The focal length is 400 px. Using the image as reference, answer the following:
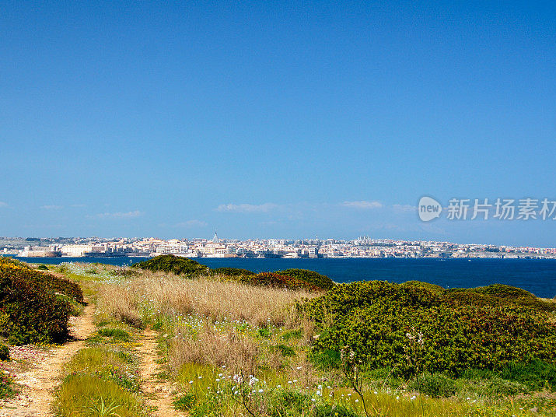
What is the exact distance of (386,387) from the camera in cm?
591

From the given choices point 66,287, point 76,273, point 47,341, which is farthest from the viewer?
point 76,273

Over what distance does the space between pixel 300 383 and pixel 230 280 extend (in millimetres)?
13301

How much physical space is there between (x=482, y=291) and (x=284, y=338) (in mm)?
15734

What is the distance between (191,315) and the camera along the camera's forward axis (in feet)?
36.2

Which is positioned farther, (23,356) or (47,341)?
(47,341)

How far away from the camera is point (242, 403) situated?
4.54 metres

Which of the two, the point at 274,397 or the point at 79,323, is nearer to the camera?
the point at 274,397

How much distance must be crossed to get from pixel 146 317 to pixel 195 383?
6.71 metres

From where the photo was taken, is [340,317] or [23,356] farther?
[340,317]

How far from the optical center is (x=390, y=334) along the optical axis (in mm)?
7565

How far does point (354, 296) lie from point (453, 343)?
3.39 meters

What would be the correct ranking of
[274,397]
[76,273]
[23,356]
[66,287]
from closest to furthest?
[274,397] → [23,356] → [66,287] → [76,273]

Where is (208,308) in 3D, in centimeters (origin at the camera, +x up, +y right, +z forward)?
(-280, -193, 1116)

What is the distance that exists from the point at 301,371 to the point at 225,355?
52.2 inches

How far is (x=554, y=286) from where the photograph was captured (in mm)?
62584

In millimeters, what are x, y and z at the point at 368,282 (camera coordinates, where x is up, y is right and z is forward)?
(-2144, 2644, 11587)

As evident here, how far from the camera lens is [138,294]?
535 inches

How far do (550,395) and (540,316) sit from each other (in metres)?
4.18

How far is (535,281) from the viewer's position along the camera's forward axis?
237 feet

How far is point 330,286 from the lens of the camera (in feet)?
67.2

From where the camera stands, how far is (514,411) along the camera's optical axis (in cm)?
455

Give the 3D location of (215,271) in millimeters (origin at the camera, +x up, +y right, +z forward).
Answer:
(-4130, -4027, 25908)
